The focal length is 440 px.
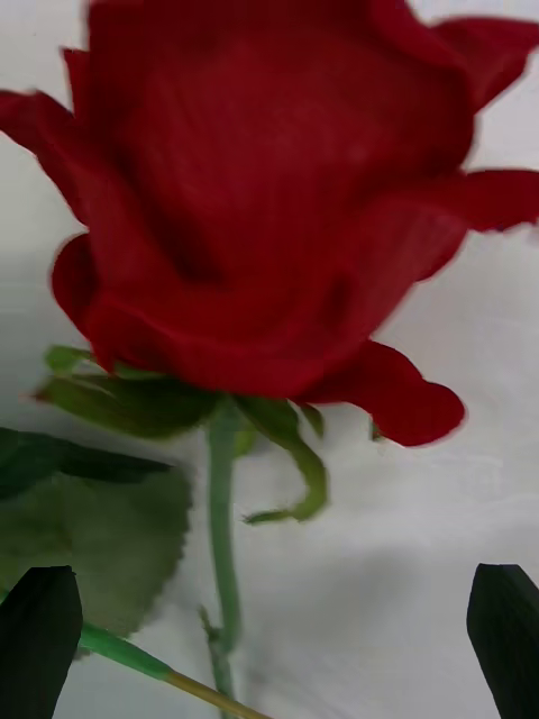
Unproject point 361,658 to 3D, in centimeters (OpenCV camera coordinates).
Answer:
(3.1, 9.4, 13.7)

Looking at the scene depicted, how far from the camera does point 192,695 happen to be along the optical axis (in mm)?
145

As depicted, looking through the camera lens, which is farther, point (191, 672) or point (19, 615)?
point (191, 672)

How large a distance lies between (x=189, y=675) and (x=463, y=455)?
0.372 ft

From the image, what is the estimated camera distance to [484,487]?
12.1 cm

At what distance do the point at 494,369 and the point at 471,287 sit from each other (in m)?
0.023

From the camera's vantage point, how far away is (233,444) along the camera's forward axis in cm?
12.1

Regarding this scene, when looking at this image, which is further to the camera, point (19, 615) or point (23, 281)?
point (23, 281)

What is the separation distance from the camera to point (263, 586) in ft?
0.439

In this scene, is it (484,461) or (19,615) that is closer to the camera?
(19,615)

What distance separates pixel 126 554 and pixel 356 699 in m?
0.088

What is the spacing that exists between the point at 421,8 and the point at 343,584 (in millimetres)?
150

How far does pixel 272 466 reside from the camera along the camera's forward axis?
0.410ft

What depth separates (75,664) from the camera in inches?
5.78

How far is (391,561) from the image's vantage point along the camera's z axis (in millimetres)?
129

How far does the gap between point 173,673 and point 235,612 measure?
0.029 meters

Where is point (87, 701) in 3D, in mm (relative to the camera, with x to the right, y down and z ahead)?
(-60, 116, 149)

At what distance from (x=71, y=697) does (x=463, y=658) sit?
0.130m

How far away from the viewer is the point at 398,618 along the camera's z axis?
0.436 feet

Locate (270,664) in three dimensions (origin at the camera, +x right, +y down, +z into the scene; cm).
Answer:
(0.2, 9.7, 14.0)

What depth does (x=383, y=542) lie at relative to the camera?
0.127 meters
